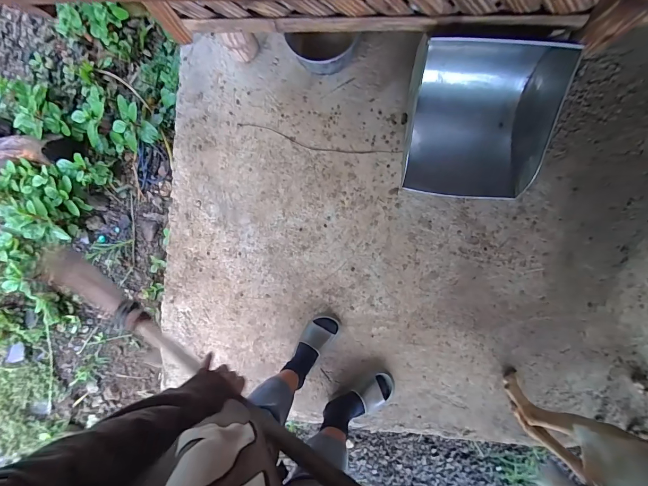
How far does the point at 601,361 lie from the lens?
40.94 inches

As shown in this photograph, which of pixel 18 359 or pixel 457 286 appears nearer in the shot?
pixel 457 286

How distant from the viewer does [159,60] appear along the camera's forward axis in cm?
157.0

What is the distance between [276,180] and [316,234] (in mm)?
246

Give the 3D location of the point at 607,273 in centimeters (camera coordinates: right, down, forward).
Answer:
(94.2, 10.3, 106.9)

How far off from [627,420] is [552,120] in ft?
3.190

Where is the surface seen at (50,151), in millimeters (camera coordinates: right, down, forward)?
(-1193, -398, 1354)

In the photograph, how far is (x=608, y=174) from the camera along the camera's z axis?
42.38 inches

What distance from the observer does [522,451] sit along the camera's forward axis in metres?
1.231

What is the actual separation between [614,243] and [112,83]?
223.9cm

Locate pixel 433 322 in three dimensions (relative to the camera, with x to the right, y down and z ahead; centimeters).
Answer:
(37.9, 27.5, 109.9)

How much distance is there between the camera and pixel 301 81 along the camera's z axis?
1.150m

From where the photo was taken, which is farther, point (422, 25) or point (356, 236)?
point (356, 236)

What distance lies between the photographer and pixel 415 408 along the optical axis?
1077mm

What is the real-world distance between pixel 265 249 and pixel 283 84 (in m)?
0.605

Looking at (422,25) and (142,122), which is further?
(142,122)

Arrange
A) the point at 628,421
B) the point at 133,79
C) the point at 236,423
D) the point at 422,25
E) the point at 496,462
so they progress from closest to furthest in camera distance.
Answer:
1. the point at 236,423
2. the point at 422,25
3. the point at 628,421
4. the point at 496,462
5. the point at 133,79

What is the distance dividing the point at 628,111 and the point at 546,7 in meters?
0.622

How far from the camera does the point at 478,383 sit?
1.063 meters

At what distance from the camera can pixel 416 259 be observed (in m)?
1.105

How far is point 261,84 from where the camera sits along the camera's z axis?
1164mm

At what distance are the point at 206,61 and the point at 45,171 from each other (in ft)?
2.928

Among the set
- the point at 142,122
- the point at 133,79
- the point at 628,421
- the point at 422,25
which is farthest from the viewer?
the point at 133,79
